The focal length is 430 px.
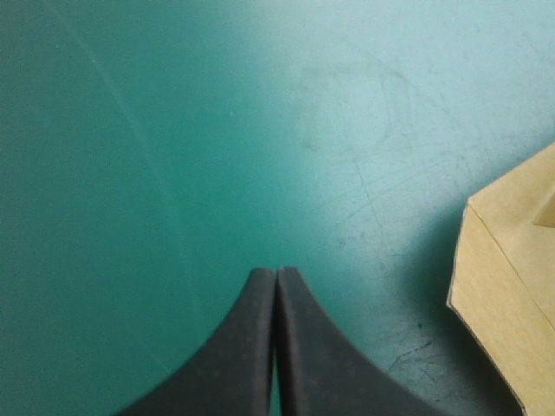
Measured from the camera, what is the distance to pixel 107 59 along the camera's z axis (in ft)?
1.279

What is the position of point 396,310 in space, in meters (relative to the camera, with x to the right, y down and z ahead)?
(0.088, 0.089, 0.310)

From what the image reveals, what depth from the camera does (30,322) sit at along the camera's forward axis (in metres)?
0.348

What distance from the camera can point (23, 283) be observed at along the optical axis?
0.357 metres

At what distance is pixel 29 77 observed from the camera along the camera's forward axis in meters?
0.400

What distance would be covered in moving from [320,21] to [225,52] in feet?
0.278

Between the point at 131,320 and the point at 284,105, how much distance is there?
21.0 centimetres

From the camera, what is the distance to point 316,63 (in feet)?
1.161

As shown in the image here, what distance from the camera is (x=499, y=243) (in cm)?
28.7

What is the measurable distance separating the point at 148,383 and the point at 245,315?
278mm

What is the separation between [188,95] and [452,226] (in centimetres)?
23.5

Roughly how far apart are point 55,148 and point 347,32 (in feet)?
0.887

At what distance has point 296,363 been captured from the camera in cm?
7.3

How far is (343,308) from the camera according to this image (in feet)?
1.035

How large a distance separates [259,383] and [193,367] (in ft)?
0.039

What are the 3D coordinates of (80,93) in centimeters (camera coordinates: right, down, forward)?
(-17.3, -8.4, 38.7)

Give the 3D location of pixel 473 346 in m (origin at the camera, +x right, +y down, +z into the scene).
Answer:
(0.137, 0.109, 0.297)

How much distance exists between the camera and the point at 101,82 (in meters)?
0.386
